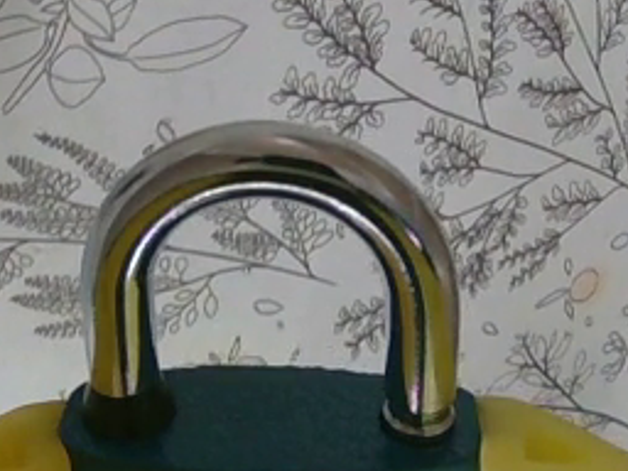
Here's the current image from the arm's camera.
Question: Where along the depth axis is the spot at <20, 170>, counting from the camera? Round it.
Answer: Looks like 15 cm.

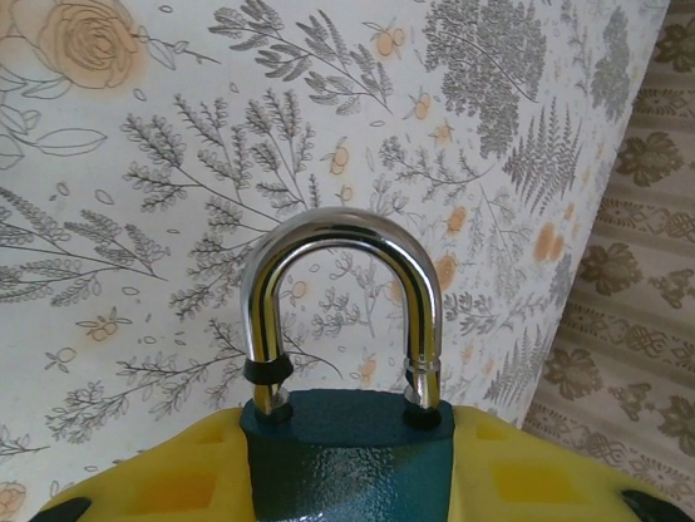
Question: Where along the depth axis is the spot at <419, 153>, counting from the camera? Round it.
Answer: Looks like 29 cm.

